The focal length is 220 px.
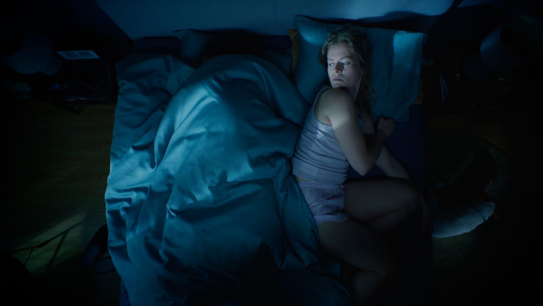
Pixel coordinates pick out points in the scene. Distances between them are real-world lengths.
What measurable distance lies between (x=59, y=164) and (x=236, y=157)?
173cm

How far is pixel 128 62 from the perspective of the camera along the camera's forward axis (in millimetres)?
1409

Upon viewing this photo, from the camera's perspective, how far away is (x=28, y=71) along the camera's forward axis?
129cm

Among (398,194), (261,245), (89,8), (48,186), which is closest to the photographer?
(261,245)

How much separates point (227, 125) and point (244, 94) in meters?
0.19

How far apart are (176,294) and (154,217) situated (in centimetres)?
32

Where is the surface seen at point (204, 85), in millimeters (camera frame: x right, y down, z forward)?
(-318, -320, 1050)

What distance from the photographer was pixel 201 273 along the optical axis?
904 millimetres

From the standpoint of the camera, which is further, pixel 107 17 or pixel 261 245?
pixel 107 17

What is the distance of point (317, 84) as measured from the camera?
4.27 ft

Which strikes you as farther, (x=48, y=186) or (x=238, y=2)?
(x=48, y=186)

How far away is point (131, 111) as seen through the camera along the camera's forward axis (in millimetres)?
1265

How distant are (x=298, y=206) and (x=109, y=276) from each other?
53.6 inches

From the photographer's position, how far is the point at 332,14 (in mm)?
1351

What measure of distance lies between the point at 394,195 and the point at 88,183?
213 cm

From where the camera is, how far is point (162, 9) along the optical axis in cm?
135

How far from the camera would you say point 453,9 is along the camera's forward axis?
1.31 metres

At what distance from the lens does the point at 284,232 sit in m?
1.10

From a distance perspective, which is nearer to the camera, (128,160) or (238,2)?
(128,160)

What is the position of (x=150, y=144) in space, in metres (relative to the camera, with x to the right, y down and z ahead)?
(-0.64, -0.04, 1.18)

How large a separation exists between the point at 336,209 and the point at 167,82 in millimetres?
1208

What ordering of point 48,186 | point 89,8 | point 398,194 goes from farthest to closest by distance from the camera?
point 48,186 > point 89,8 > point 398,194

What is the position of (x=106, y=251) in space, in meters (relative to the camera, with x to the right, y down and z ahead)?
(-1.11, 0.66, 1.49)
